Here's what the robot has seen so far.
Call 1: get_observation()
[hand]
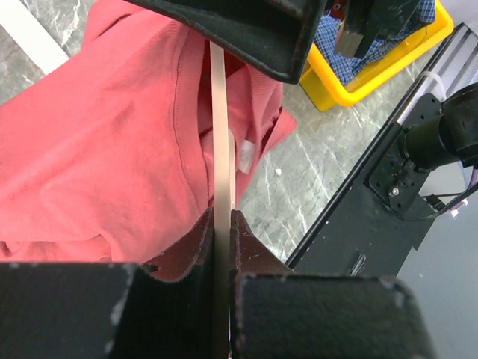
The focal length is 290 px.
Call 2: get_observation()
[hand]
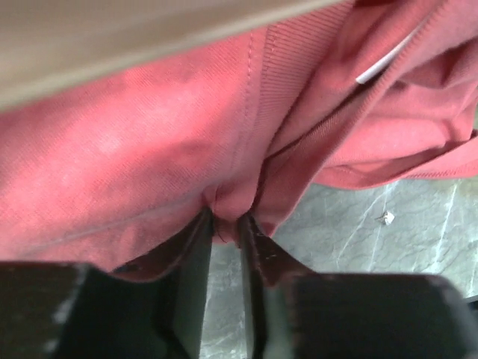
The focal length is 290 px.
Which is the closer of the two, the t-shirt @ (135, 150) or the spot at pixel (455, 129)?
t-shirt @ (135, 150)
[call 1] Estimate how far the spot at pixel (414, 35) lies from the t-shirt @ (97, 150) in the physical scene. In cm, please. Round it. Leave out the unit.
45
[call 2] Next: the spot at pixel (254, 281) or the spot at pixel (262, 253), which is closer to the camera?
spot at pixel (254, 281)
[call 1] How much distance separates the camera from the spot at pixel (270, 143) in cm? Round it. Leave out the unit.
34
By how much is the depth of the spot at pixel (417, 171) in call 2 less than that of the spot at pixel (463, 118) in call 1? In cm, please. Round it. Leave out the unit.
13
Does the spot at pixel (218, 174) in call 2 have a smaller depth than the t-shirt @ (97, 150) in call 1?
Yep
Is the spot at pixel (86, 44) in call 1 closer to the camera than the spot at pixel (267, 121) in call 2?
Nope
